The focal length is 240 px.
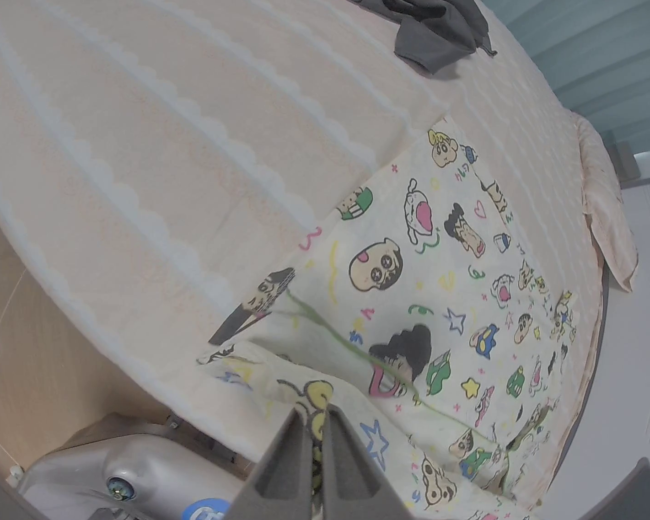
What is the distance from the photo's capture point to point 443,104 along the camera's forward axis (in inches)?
9.75

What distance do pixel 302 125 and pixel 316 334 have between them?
159mm

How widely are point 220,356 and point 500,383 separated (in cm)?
31.6

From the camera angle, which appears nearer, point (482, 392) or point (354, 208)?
point (354, 208)

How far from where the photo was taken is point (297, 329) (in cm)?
14.7

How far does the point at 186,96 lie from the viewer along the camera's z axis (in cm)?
14.5

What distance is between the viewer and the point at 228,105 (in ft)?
0.514

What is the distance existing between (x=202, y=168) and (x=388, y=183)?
146 millimetres

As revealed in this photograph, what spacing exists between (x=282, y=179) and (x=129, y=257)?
0.114 m

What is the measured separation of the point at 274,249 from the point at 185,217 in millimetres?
62

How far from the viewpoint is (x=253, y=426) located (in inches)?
5.31

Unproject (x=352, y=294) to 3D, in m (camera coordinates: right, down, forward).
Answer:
(0.020, 0.024, 0.167)

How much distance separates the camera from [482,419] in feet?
0.682

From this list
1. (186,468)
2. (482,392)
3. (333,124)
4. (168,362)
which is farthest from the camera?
(186,468)

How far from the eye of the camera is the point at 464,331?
20.5 centimetres

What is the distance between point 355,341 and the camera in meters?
0.162

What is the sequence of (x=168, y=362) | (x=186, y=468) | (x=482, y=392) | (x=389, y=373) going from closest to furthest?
(x=168, y=362) → (x=389, y=373) → (x=482, y=392) → (x=186, y=468)

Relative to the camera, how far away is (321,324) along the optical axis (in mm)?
155

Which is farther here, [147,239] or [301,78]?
[301,78]

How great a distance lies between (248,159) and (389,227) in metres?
0.119

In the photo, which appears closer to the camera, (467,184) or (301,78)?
(301,78)

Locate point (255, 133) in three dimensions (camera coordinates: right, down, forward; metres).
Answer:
(-0.050, -0.095, 0.162)

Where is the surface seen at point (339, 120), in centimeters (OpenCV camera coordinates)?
(1.3, -12.1, 19.1)
